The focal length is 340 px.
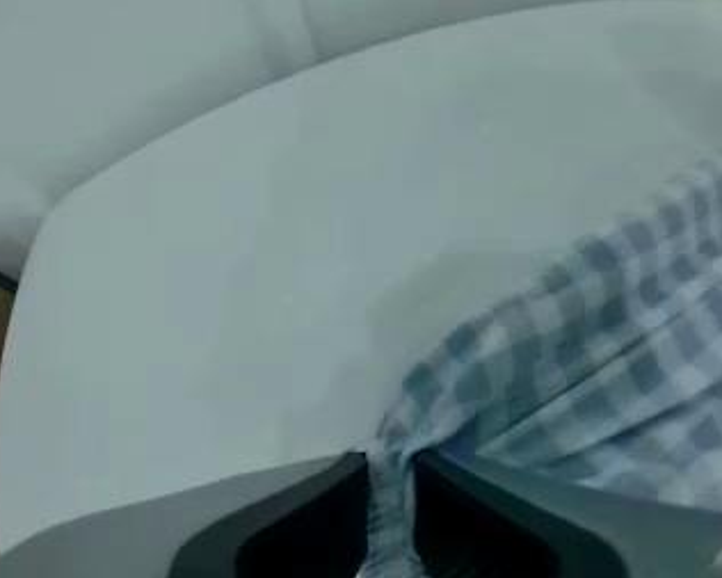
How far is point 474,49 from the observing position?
22.9cm

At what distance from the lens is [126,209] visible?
0.724 feet

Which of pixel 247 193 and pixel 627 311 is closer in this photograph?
pixel 627 311

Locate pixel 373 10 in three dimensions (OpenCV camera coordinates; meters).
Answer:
(0.007, -0.253, 0.263)

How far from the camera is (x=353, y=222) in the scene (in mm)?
168

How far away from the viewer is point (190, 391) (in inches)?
5.71

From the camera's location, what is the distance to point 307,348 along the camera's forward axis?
0.142m

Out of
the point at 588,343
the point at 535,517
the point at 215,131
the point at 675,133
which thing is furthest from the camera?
the point at 215,131

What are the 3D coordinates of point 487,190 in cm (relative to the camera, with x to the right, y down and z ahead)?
(6.2, -4.9, 16.0)

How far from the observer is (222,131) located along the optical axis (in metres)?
0.236

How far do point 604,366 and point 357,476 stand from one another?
10.9 centimetres

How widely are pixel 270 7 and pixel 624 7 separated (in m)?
0.360

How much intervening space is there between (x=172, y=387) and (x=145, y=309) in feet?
0.170

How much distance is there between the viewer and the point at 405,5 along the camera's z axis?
0.268m

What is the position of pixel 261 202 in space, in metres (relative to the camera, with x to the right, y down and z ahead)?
(-0.056, -0.049, 0.190)

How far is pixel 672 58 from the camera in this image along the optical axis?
0.190 meters

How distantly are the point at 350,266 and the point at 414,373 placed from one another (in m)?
0.057

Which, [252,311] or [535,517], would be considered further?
[252,311]

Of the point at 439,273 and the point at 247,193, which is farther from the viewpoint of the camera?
the point at 247,193

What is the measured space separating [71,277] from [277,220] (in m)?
0.160

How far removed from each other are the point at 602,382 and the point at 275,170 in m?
0.204

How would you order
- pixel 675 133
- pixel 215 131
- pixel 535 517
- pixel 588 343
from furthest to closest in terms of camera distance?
pixel 215 131
pixel 675 133
pixel 588 343
pixel 535 517

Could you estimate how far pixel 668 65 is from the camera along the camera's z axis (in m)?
0.186
